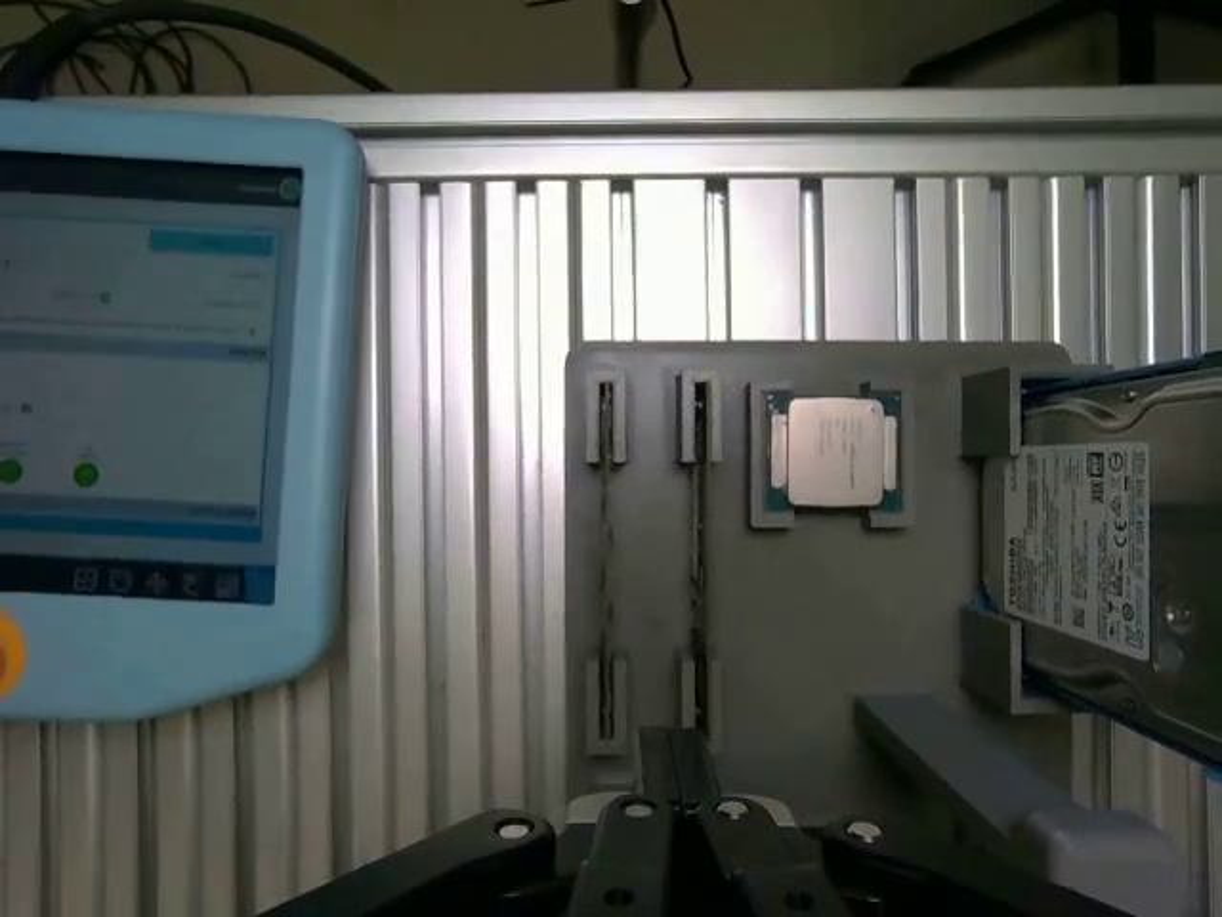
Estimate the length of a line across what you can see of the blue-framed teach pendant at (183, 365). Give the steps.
Physical size ≈ 22.2 cm
Endpoints: (183, 113), (183, 707)
Size in the image = 707 - 113 = 594 px
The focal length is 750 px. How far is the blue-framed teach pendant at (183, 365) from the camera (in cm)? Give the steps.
Distance = focal length × physical size / size in the image = 750 × 22.2 / 594 = 28.0 cm
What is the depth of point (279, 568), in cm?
27.6
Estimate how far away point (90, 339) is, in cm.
28.2
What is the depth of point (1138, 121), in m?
0.315
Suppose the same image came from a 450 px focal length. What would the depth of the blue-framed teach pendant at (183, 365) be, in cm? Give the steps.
Distance = focal length × physical size / size in the image = 450 × 22.2 / 594 = 16.8 cm
